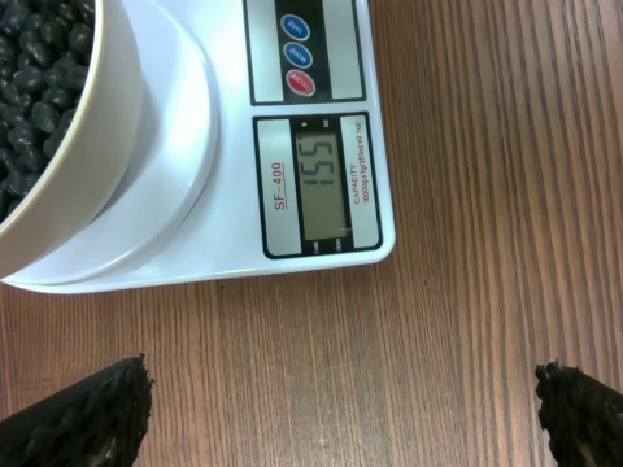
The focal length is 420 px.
Could you tell me how far to the left or right the bowl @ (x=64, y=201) is from the fingers? (in cm) Answer in JSON. Positive means right.
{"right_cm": -8.6}
How far do the fingertips need to slide left or right to match up with the kitchen scale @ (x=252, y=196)? (in cm) Answer in JSON. Count right as positive.
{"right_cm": -4.7}
How far past the fingertips, in the pointing direction, is the bowl? (in cm) Answer in JSON.
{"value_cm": 4.5}
Please estimate how far the kitchen scale lies ahead of the gripper tips along its pointing axis. (in cm) Answer in JSON.
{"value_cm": 11.2}
